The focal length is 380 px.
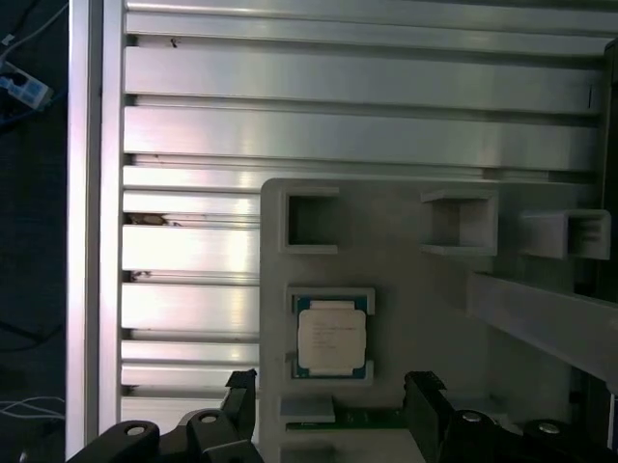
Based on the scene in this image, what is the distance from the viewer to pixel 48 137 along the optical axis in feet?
3.431

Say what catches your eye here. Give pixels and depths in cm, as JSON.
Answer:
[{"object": "ribbed metal table", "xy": [338, 135], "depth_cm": 25.9}, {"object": "cpu", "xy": [331, 338], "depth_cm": 24.3}, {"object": "tray", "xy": [434, 319], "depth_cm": 26.0}]

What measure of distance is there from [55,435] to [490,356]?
1.283 meters

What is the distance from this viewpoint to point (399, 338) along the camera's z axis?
0.259 metres

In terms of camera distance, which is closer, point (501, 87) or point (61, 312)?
point (501, 87)

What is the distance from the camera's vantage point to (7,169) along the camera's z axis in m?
1.044

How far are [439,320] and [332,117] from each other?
15.7cm

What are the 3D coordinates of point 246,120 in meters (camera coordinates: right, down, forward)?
(-0.042, -0.078, 0.256)

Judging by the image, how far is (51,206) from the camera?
1.056 meters

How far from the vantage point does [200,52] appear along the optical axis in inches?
9.99

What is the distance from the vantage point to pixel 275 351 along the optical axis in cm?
25.6

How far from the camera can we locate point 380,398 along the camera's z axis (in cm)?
26.0

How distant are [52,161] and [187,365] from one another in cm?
105.0

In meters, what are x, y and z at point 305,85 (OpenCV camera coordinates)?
(-0.002, -0.102, 0.257)

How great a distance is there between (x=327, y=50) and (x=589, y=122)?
0.190 m

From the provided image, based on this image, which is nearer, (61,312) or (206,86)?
(206,86)

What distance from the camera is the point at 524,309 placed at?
19.8cm
